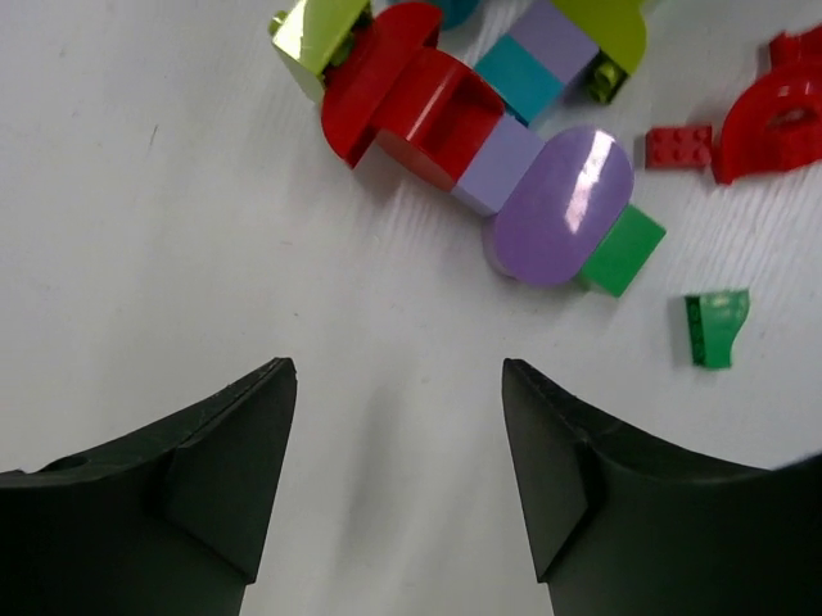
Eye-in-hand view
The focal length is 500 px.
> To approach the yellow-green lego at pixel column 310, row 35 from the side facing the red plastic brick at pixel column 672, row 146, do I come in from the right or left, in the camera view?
right
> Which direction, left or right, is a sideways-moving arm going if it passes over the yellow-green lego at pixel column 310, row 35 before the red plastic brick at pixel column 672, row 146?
right
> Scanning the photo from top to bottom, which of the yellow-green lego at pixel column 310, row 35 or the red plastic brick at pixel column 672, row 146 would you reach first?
the yellow-green lego
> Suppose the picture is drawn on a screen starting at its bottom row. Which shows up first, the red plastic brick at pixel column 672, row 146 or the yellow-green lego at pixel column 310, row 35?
the red plastic brick
